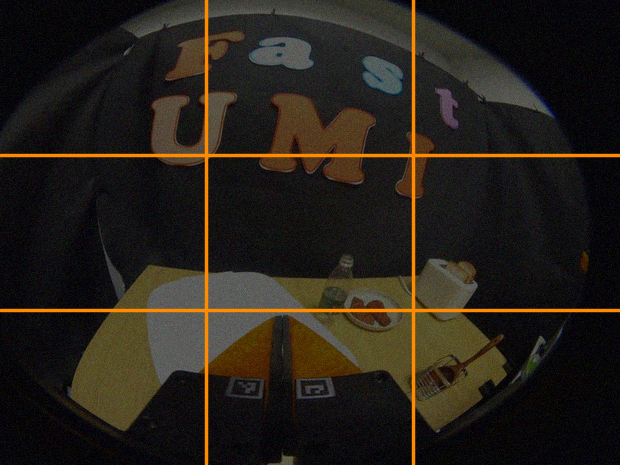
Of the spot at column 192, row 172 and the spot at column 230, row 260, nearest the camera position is the spot at column 192, row 172.
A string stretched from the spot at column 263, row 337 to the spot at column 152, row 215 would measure 78 centimeters.
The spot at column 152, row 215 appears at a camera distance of 62 centimeters.
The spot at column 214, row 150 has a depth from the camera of 55 centimeters.
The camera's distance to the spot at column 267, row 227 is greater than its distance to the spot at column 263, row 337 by 54 centimeters.
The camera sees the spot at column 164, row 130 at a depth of 49 centimeters.
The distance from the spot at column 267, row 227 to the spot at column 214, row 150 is 33 centimeters.
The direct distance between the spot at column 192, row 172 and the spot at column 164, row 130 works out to 22 centimeters.
